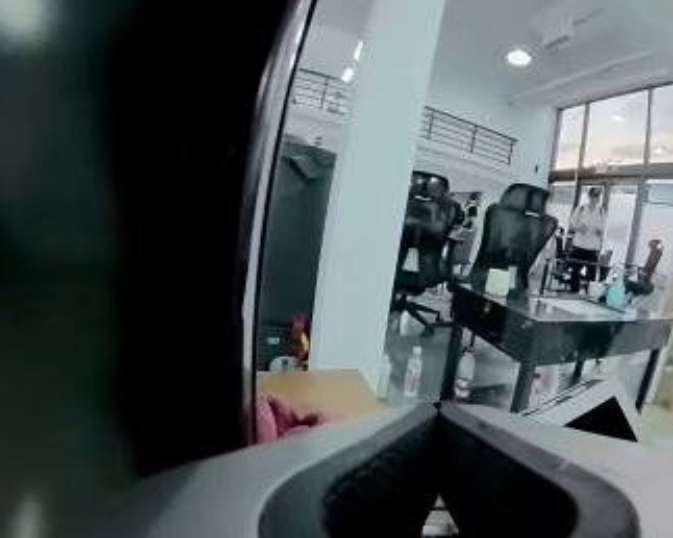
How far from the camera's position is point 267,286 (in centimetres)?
137.6

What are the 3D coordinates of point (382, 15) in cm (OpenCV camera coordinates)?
(9.6, -77.9, 80.7)

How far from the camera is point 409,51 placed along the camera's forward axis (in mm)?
845

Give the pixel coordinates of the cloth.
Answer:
[280, 416]

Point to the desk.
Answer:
(340, 393)

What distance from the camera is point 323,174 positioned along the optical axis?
1.320 meters

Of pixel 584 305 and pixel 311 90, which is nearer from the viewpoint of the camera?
pixel 584 305

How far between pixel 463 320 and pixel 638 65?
6.426 metres

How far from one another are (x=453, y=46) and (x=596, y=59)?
293.9 centimetres

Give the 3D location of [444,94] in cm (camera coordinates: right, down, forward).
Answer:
(222.4, -389.1, 609.6)

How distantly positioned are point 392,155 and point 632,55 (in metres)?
6.099

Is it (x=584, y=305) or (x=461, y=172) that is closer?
(x=584, y=305)

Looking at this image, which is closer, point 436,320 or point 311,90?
point 436,320

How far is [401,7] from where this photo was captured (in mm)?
808

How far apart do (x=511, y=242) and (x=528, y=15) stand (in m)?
5.240

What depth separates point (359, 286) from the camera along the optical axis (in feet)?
3.237

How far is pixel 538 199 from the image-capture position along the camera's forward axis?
1514mm

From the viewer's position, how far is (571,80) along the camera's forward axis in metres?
4.571

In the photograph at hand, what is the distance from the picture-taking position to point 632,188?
388.7 cm
